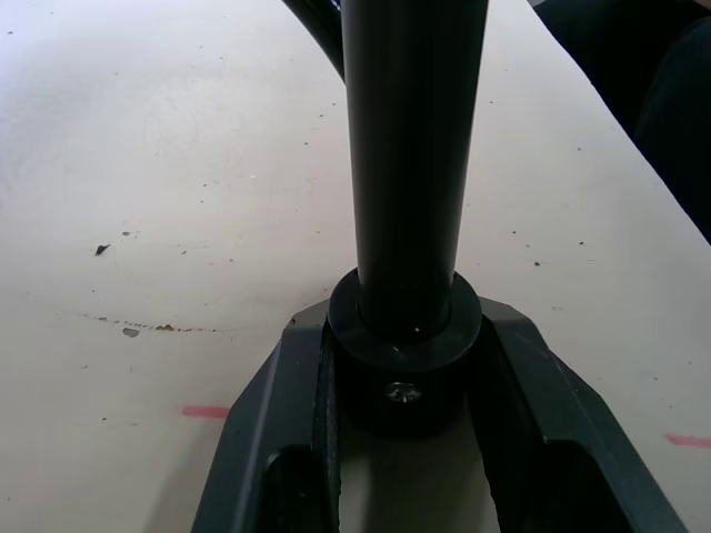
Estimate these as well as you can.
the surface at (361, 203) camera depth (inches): 2.6
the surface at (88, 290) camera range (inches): 4.5
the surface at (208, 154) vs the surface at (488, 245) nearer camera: surface at (488, 245)
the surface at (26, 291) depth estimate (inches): 4.5
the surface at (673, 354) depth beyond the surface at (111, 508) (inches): 0.9
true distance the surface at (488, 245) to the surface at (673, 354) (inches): 2.0
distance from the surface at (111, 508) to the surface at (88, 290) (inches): 2.3
